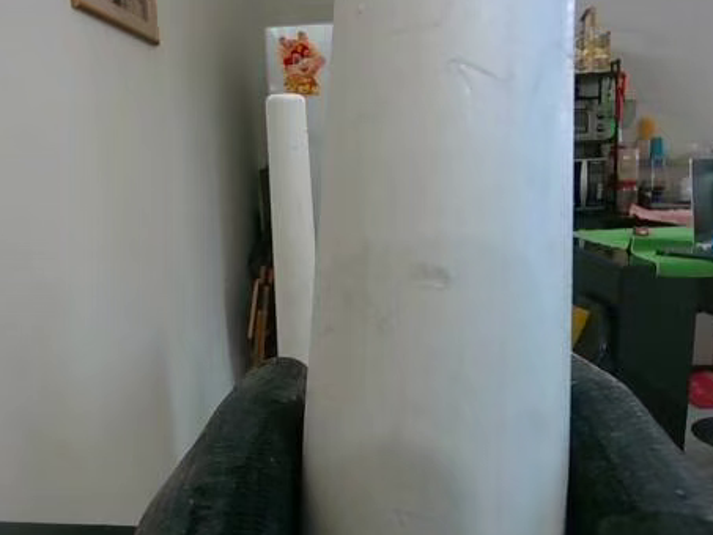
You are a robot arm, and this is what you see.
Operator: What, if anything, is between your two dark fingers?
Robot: A thick white post-like object
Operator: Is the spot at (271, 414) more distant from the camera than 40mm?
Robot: yes
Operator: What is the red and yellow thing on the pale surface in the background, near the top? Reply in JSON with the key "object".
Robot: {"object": "cartoon character decoration"}
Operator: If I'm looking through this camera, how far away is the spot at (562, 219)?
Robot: 66mm
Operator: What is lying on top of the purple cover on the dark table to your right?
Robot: The cover is green, not purple
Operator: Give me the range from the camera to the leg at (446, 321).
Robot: 61mm
